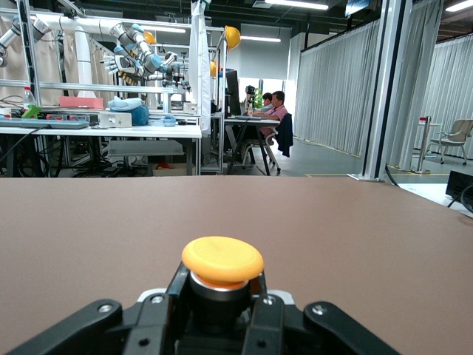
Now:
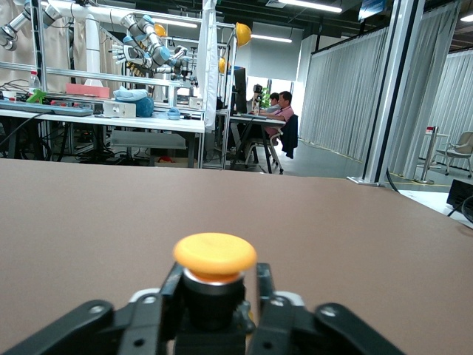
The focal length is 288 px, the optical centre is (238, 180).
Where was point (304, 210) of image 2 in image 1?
[310, 210]
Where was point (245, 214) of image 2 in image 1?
[254, 218]
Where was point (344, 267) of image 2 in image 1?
[354, 264]
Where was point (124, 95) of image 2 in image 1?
[119, 105]
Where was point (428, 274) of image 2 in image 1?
[434, 265]
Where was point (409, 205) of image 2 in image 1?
[410, 198]
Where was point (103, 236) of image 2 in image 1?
[121, 249]
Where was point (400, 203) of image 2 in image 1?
[401, 197]
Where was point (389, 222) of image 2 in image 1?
[392, 217]
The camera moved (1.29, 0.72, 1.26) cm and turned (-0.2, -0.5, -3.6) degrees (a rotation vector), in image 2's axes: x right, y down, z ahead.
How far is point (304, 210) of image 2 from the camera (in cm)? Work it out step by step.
Match in image 1: (310, 210)
Lens distortion: small
Corrected for the turn = (310, 210) rotated by (0.2, 0.5, 3.6) degrees = (311, 214)
Shift in x = 311 - 304 = 7 px, too small to triangulate
Depth by eye: about 42.2 cm
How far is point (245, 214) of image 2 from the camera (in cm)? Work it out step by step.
Match in image 1: (254, 218)
Lens distortion: small
Corrected for the turn = (254, 218) rotated by (0.2, 0.5, 3.6) degrees = (254, 218)
Shift in x = 254 - 245 = 9 px, too small to triangulate
Depth by eye: about 38.5 cm
